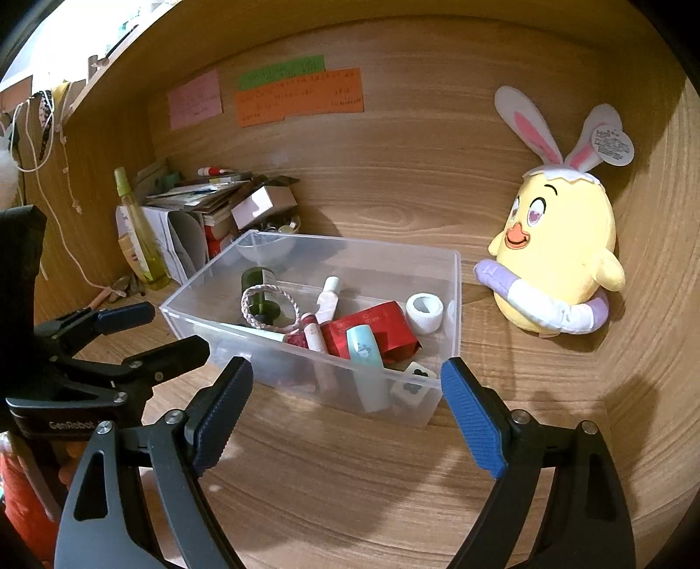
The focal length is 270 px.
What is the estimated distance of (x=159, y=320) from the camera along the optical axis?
0.322 meters

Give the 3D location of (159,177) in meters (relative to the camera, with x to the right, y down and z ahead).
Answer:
(-0.372, -0.228, 0.414)

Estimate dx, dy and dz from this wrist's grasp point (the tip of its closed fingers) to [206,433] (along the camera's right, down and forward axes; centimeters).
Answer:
(-4.3, 0.7, -6.3)

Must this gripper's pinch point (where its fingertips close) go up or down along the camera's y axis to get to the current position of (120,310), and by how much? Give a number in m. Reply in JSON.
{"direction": "up", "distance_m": 0.021}

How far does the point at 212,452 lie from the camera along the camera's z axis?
0.067 metres

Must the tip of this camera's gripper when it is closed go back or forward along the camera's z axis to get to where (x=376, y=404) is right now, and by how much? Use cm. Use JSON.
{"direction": "forward", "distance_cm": 5.6}

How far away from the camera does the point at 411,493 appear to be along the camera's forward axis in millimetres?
148

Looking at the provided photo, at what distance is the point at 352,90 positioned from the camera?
281 mm

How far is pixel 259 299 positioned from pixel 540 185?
0.990 feet

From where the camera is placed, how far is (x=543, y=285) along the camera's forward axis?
7.41 inches

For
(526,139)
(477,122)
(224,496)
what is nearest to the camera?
(224,496)

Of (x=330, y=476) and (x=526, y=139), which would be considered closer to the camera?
(x=330, y=476)

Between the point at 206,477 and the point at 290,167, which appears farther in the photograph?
the point at 290,167

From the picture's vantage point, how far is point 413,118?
281 mm

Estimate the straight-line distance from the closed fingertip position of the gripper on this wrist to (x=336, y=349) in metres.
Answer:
0.112

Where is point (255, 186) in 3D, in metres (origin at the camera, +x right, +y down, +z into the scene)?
(-0.128, -0.149, 0.350)

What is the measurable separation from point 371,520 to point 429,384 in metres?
0.107

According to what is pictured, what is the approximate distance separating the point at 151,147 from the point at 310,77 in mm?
400

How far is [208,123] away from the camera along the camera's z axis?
1.191ft

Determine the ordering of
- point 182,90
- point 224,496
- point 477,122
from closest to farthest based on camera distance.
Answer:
point 224,496
point 477,122
point 182,90

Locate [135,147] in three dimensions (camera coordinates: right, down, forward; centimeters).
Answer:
(-43.9, -30.1, 37.7)

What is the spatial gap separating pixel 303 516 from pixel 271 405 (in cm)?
10.4

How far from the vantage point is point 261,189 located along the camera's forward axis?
1.112 ft

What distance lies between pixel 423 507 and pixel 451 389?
0.374 ft

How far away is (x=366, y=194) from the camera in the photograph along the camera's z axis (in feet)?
1.201

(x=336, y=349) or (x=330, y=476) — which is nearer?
(x=330, y=476)

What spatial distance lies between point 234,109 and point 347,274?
32.9 cm
